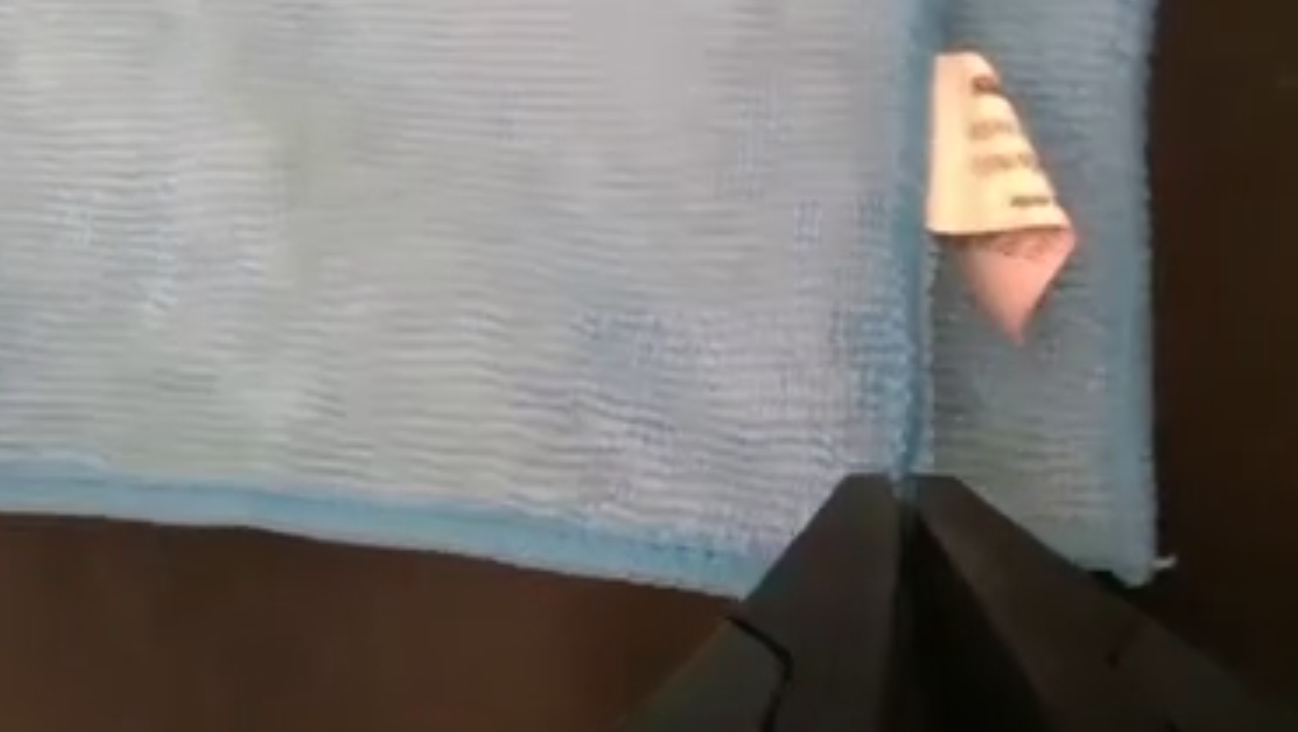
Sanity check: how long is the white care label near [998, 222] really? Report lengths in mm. 27 millimeters
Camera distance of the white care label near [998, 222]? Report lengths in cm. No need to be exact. 13 centimeters
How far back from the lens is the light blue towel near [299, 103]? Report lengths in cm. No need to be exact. 14 centimeters
